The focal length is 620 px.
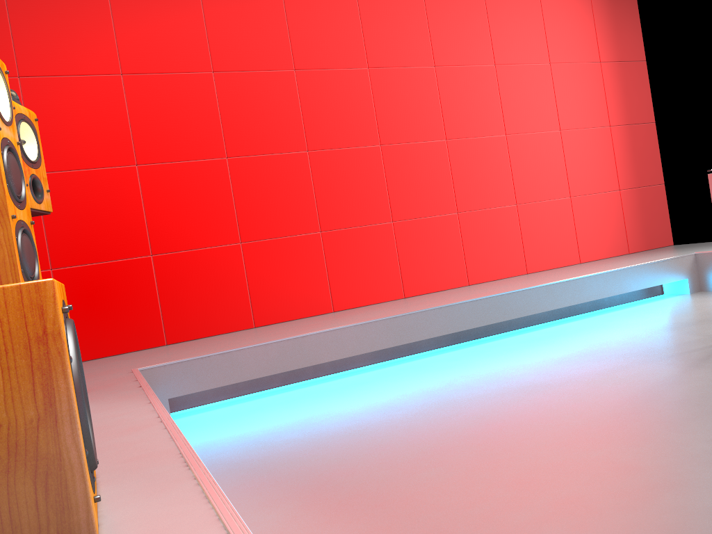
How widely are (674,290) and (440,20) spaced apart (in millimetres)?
2365

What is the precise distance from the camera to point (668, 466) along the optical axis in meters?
1.38

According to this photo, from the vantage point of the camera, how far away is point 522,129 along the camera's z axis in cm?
443

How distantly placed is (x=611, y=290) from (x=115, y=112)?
118 inches

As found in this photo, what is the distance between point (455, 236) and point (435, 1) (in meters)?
1.60

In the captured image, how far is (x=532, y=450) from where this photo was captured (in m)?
1.61

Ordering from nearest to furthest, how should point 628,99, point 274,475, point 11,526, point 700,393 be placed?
1. point 11,526
2. point 274,475
3. point 700,393
4. point 628,99

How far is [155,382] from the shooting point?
2.60 metres

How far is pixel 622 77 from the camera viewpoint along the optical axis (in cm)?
484

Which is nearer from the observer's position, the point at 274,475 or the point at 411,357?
the point at 274,475

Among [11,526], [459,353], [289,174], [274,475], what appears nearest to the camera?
[11,526]

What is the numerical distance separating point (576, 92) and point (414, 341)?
2670mm

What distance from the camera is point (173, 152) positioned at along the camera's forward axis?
3.45 m

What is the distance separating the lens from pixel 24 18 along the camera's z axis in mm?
3184

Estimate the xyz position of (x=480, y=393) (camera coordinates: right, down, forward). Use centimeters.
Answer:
(46, 47, 227)

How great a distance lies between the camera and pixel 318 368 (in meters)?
3.10

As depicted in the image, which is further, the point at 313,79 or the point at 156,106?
the point at 313,79

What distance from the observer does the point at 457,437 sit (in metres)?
1.82

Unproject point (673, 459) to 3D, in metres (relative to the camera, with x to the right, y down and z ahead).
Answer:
(0.73, 0.44, 1.41)

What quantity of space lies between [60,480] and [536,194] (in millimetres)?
4097

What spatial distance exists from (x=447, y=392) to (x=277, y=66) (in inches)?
91.1

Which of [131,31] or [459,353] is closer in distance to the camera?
[459,353]

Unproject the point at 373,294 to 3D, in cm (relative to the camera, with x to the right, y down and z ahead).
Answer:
(11, 17, 390)
